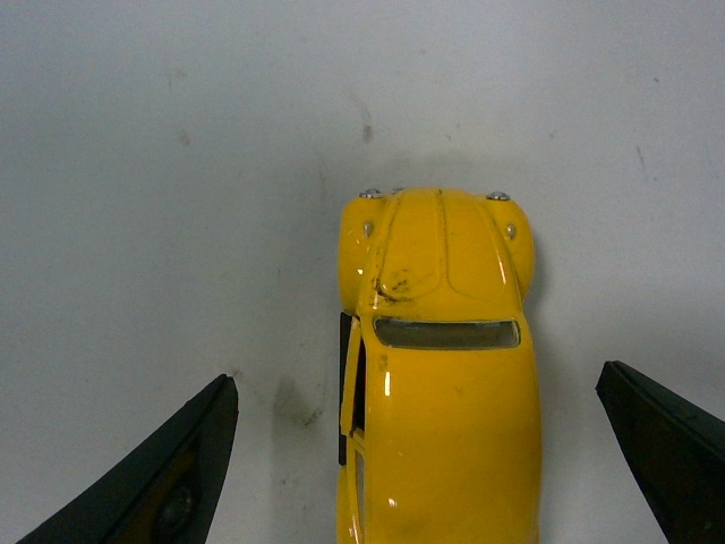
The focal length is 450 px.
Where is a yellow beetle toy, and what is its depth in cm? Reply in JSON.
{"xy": [444, 387], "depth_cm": 8.6}
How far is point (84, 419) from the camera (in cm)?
12.2
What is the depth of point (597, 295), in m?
0.137
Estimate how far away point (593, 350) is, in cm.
13.3
